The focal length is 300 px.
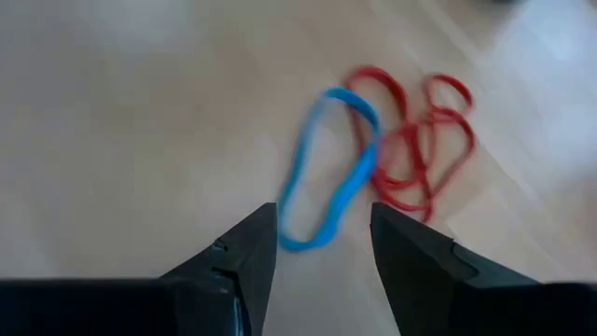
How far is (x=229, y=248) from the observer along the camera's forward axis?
0.069 meters

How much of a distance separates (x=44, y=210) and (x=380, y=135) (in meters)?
0.161

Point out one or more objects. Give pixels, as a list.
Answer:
- thin blue rubber band (328, 168)

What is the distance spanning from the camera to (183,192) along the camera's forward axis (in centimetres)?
13.9

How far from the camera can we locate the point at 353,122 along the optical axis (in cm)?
16.6

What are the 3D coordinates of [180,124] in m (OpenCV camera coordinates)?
(-0.058, -0.021, 0.150)

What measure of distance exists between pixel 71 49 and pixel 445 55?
0.708ft

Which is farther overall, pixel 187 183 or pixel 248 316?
pixel 187 183

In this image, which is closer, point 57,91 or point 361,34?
point 57,91

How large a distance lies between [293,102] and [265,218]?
0.303ft

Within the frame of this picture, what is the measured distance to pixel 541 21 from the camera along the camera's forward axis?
22.0 centimetres

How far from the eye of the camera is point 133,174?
13.9 cm

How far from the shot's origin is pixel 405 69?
0.184 metres

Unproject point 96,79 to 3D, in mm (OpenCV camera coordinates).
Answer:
(-101, -44, 151)

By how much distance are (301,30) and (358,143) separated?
0.259 feet

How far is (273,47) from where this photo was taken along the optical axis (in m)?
0.175

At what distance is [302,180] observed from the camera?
15.0 centimetres

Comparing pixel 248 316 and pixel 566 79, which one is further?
pixel 566 79
